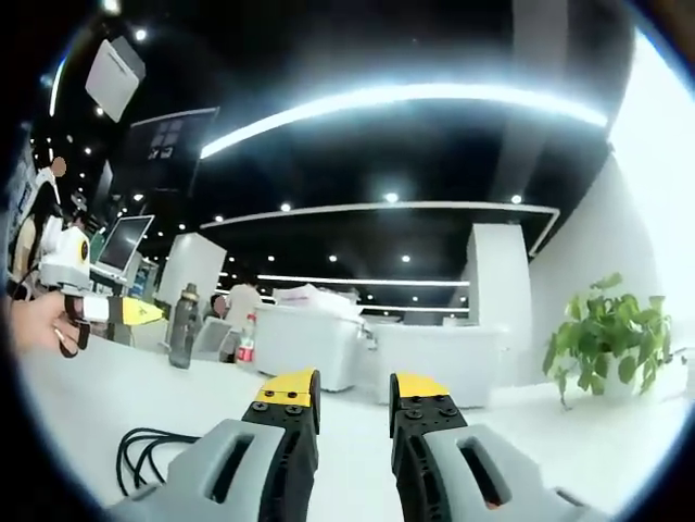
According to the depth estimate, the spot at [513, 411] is 0.40 m from the camera.
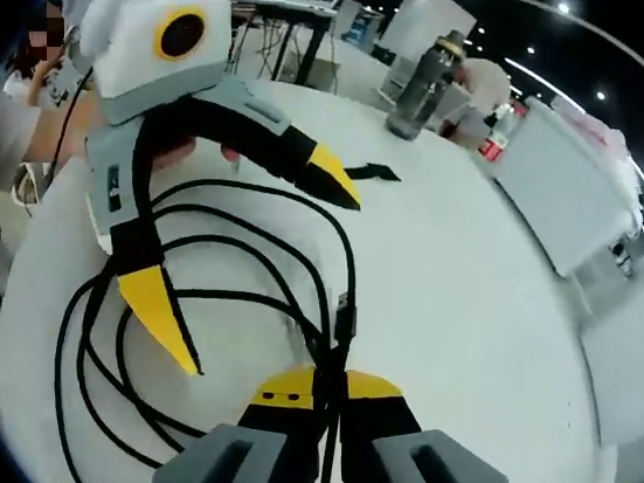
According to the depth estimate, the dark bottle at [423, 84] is 0.35 m from the camera.
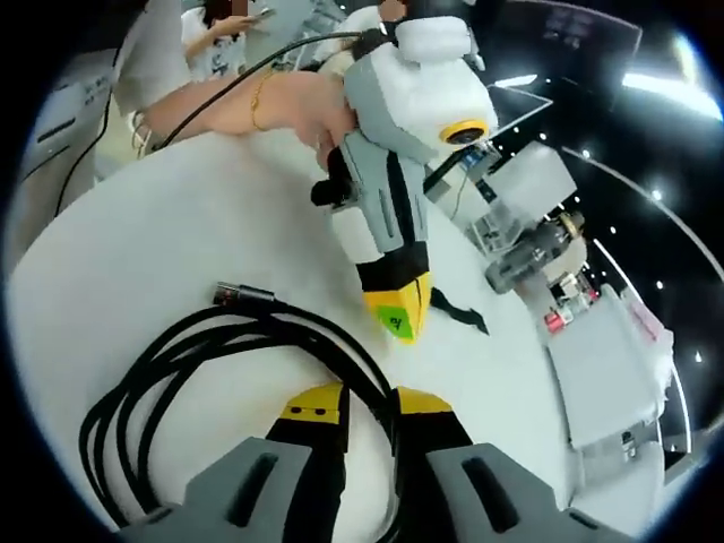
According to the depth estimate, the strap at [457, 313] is 0.26 m from the camera.
